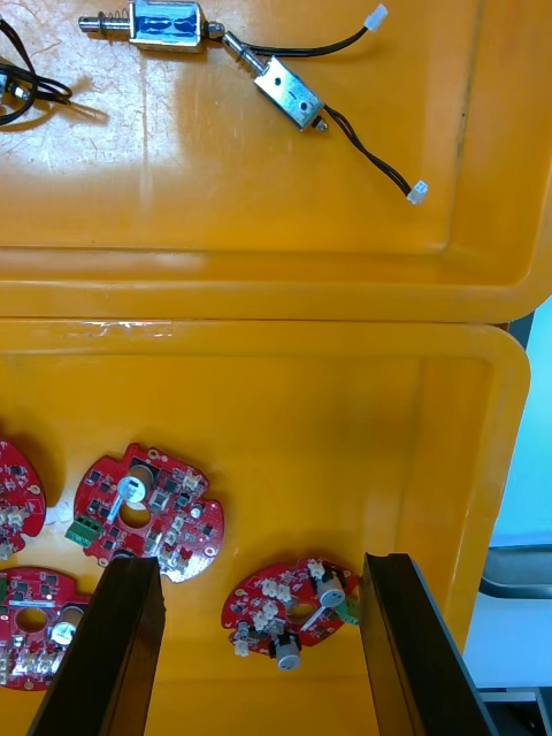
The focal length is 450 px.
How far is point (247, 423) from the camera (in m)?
0.261
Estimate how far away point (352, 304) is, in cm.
17.6
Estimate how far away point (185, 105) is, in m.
0.208
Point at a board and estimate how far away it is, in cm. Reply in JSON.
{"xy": [289, 608], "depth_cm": 29.5}
